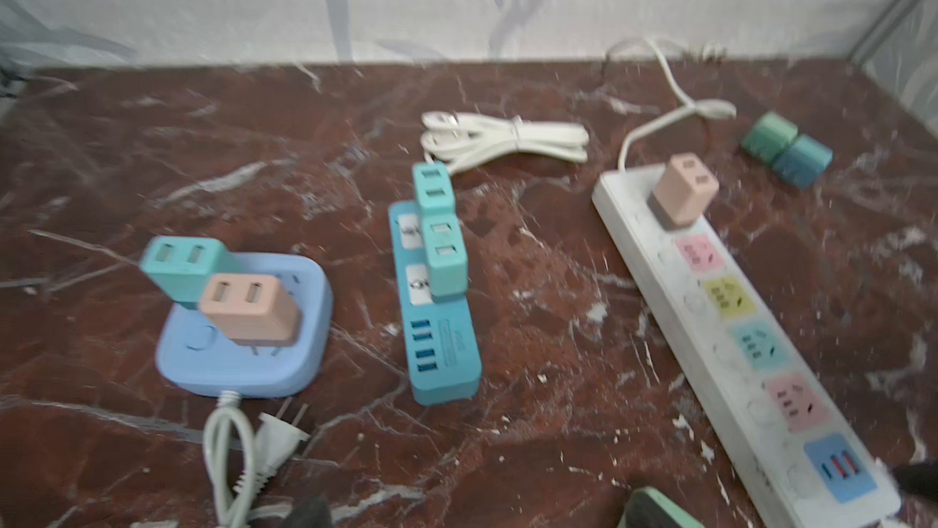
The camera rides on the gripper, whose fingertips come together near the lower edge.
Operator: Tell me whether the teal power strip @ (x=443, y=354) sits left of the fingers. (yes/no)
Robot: yes
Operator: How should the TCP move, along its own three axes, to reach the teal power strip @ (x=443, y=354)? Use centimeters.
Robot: left 2.2; down 5.1; forward 15.0
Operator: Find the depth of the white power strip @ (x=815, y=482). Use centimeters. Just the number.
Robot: 23.1
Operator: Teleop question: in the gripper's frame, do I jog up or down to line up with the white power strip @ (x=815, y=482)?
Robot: down
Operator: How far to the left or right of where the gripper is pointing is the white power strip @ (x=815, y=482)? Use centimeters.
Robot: right 21.7
